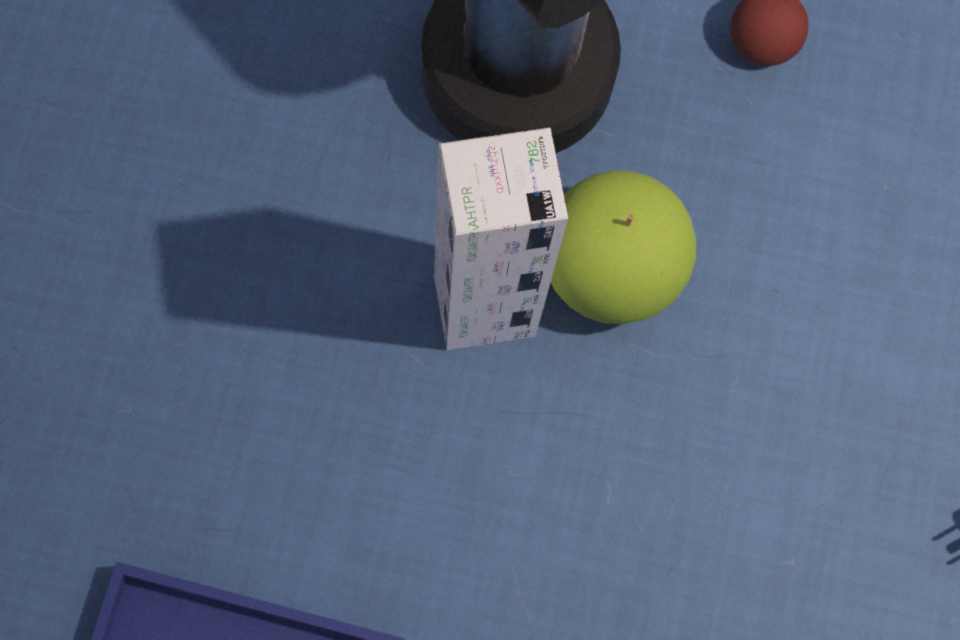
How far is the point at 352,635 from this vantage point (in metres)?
0.716

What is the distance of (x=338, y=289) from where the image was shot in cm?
77.7

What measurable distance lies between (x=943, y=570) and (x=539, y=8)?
1.117ft

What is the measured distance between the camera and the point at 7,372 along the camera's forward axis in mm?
759

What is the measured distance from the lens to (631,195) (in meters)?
0.725

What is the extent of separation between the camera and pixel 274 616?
729 millimetres

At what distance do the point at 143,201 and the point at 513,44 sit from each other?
0.208m

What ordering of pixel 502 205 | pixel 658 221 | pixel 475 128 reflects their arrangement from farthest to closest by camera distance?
pixel 475 128
pixel 658 221
pixel 502 205

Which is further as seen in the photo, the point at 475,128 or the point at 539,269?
the point at 475,128

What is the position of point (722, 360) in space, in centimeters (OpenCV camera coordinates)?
(12.1, 2.0, 77.4)

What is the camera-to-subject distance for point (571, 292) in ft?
2.410

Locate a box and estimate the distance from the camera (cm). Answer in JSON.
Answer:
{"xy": [496, 235], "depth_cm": 61.0}

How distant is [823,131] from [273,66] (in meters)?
0.288

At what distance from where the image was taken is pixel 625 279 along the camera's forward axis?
72.0cm

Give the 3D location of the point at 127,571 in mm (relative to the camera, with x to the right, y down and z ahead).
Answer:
(-163, 116, 720)

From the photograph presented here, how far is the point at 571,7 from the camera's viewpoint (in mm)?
649

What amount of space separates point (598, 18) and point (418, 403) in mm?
214

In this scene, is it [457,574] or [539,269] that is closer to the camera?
[539,269]
